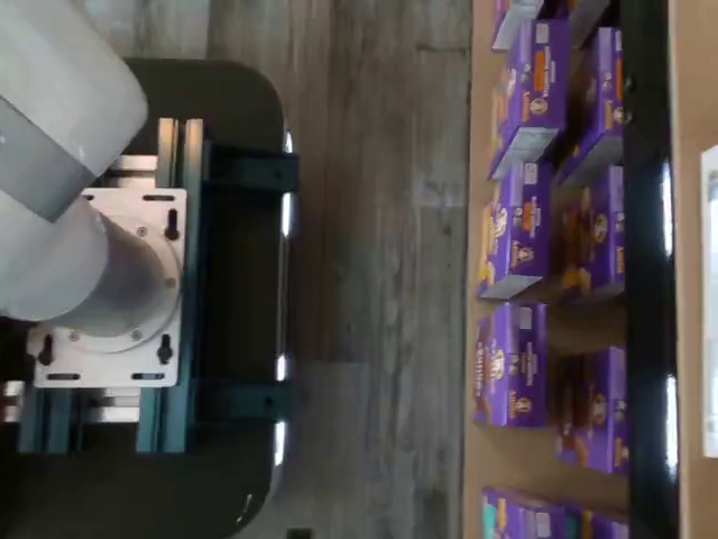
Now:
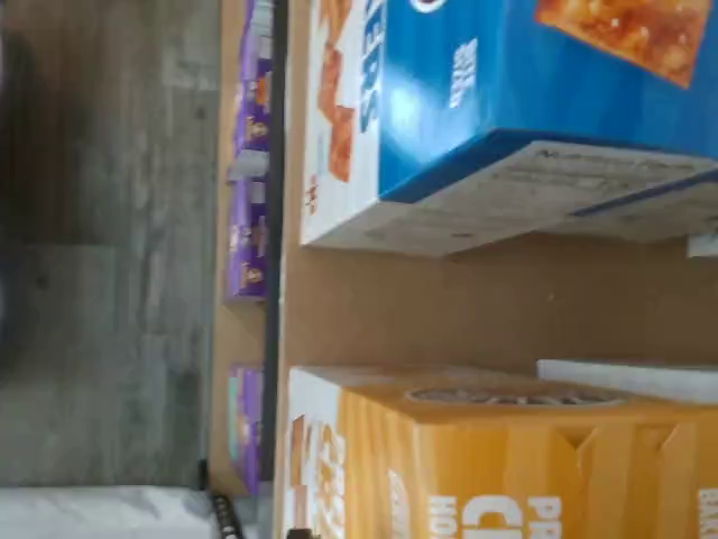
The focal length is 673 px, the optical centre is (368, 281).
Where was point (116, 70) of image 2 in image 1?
[370, 195]
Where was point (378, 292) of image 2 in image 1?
out of view
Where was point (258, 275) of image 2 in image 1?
[528, 405]
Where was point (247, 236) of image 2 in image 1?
[514, 364]
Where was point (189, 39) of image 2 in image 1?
[436, 162]
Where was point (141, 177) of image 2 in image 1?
[392, 295]
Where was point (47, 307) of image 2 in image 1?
[308, 420]
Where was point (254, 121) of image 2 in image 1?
[520, 248]
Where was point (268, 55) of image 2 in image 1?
[534, 182]
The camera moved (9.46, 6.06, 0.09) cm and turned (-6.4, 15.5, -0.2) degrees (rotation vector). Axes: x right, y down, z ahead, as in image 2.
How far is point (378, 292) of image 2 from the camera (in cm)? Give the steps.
In image 1: out of view, so can't triangulate
Estimated depth: about 34.2 cm
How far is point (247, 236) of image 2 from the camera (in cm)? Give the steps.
In image 1: (514, 364)
Lens distortion: small
Corrected for the turn = (514, 364) rotated by (6.4, -15.5, 0.2) degrees = (329, 287)
Disparity in x = 329 - 247 = 82 px
Pixels from centre = 329 - 368 = -39 px
Depth = (focal length * move right - pixels from centre * move ahead) / disparity = (673 * 9.46 - (-39) * 0.09) / 82 = (6366.58 - (-3.51)) / 82 = 6370.09 / 82 = 77.7 cm
